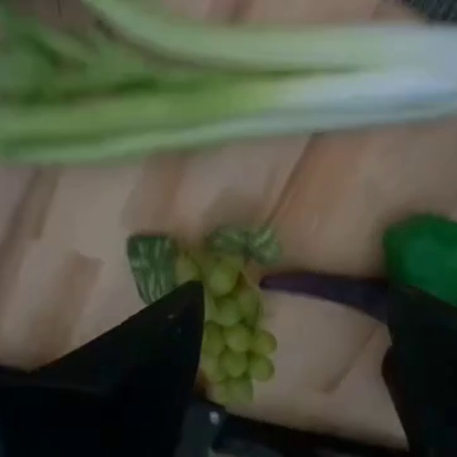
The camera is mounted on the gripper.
1. Should a planner that only sees the right half of the picture be able to grasp the dark eggplant at (x=326, y=291)?
Yes.
2. Viewed in portrait after a clockwise quarter-turn, does the dark eggplant at (x=326, y=291) lie toward the top or bottom?
Bottom.
